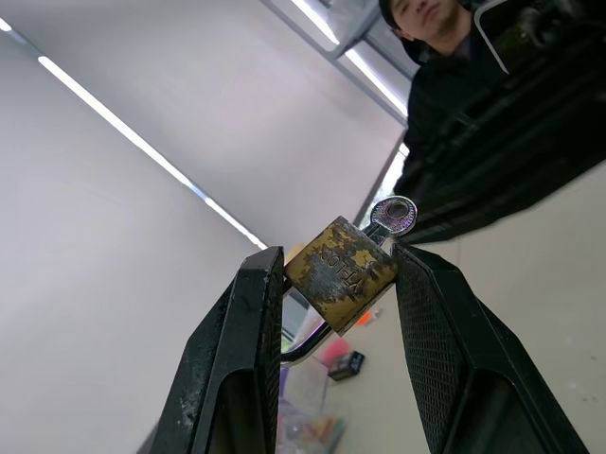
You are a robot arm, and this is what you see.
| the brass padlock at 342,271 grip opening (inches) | 1.0 |
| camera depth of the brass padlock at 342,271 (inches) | 4.0 |
